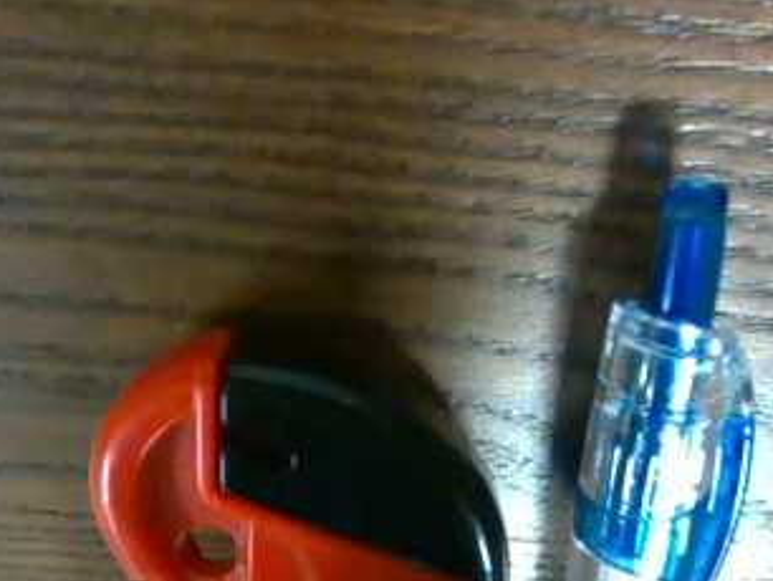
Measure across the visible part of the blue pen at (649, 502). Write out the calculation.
Actual size ≈ 1.5 cm
Opposite edges: (578, 489), (735, 518)
Size in the image = √((735 − 578)² + (518 − 489)²) = 160 px
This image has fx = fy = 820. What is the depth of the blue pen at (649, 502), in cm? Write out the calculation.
Distance from the camera = focal length × actual size / size in the image = 820 × 1.5 / 160 = 7.7 cm
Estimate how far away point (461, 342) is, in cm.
7.7
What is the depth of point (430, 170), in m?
0.070
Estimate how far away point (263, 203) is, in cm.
7.1
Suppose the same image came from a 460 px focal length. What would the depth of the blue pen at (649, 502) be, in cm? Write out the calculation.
Distance from the camera = focal length × actual size / size in the image = 460 × 1.5 / 160 = 4.3 cm
